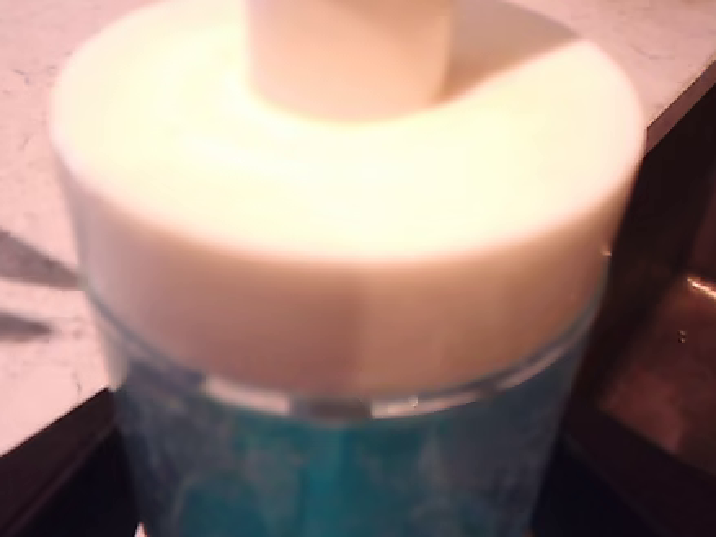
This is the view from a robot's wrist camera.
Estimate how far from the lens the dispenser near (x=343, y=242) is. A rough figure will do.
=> ~2 inches.
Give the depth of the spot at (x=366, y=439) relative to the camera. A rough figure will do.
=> ~3 inches.
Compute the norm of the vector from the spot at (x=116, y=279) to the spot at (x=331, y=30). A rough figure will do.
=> ~1 inch.
